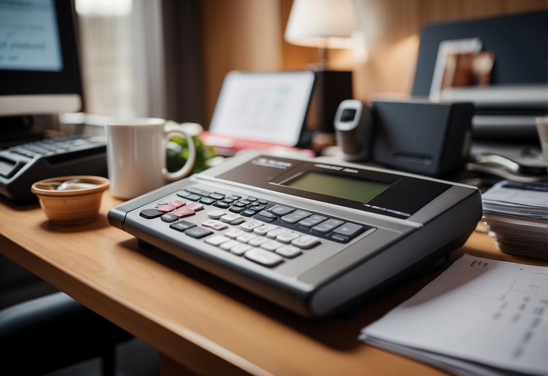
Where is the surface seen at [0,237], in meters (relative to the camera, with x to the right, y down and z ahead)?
(-0.34, 0.06, 0.52)

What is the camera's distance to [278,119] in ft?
4.42

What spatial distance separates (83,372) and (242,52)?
225 cm

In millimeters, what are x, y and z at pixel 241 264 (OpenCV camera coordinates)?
(-26, 63, 344)

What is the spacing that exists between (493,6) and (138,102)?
2015 millimetres

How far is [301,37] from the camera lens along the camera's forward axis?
2.04 metres

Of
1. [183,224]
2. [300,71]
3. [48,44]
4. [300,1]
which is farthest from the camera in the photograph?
[300,1]

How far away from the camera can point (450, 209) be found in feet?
1.29

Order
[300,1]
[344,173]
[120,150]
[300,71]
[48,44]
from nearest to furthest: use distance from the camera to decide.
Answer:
[344,173]
[120,150]
[48,44]
[300,71]
[300,1]

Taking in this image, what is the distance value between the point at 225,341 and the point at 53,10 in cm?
95

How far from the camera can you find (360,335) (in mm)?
308

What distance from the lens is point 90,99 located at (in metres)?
2.30

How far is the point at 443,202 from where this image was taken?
15.7 inches

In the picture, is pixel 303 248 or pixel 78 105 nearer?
pixel 303 248

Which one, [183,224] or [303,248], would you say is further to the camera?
[183,224]

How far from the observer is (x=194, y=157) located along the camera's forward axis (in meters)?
0.69

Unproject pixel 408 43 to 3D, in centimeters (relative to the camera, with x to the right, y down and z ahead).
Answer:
(76, -81, 235)

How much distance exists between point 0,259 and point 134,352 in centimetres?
51

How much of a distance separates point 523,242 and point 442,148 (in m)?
0.24

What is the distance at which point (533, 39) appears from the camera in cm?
158

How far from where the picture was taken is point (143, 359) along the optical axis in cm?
132

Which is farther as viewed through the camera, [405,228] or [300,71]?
[300,71]

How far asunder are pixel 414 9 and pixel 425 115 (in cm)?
187
